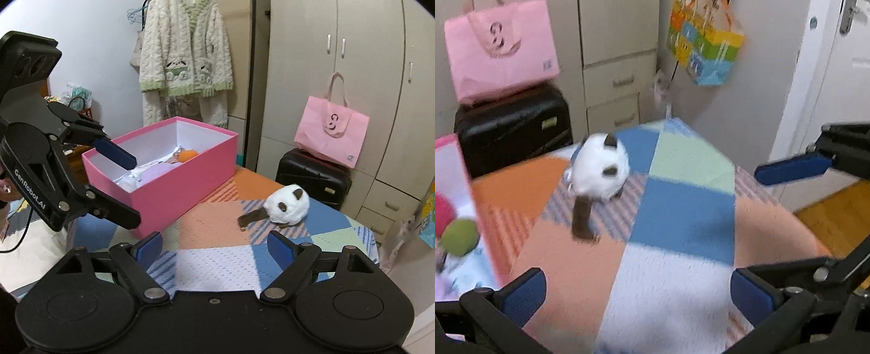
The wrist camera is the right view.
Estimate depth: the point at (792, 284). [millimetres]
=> About 144 mm from the camera.
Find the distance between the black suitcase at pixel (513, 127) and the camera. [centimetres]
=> Roughly 82.4 cm from the viewpoint.
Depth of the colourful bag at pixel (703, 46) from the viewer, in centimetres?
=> It's roughly 86.6 cm from the lens.
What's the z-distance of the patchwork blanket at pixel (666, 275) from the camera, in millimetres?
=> 324 mm, roughly.
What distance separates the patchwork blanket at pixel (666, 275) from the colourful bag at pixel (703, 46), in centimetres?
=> They're about 74.0 cm apart.
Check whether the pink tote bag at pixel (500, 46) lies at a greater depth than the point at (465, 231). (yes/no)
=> Yes
